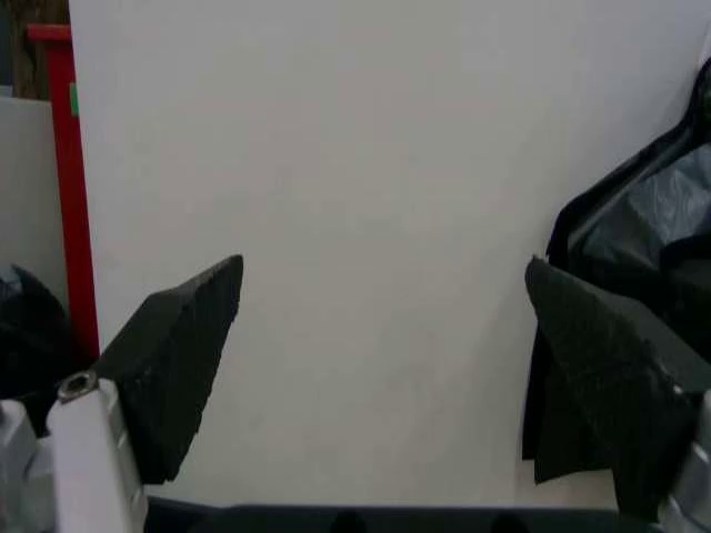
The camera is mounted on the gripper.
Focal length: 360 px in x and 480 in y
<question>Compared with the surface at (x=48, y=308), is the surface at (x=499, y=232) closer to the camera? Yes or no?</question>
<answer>Yes</answer>
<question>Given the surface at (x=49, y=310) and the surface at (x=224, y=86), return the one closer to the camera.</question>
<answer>surface at (x=224, y=86)</answer>
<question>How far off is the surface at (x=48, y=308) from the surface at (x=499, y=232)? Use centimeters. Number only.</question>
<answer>73.0</answer>
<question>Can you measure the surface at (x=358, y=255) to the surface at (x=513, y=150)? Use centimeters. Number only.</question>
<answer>21.3</answer>
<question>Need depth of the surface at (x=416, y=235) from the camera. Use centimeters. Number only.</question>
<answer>46.3</answer>
